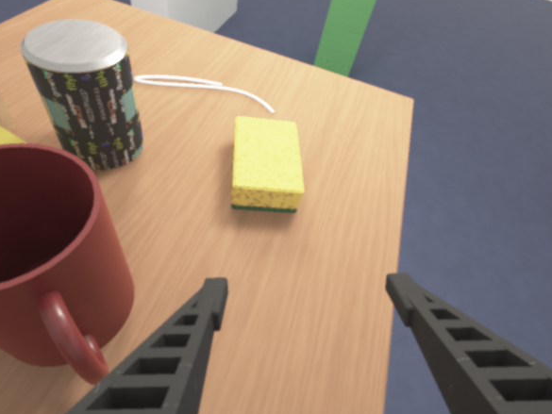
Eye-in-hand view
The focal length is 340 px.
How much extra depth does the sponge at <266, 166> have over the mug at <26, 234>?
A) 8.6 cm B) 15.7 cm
A) 8.6 cm
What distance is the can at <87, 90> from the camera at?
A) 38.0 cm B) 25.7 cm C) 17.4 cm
B) 25.7 cm
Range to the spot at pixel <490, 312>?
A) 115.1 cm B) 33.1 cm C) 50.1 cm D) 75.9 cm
A) 115.1 cm
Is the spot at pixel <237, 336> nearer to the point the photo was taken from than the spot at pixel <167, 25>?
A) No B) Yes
B) Yes
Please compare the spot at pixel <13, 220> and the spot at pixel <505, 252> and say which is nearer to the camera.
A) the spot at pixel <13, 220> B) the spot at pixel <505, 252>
A) the spot at pixel <13, 220>
